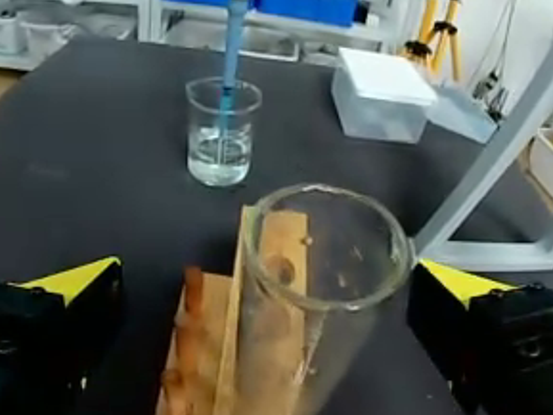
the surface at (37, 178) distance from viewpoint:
33.1 cm
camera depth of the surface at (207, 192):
36.2 cm
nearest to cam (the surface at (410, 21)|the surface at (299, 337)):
the surface at (299, 337)
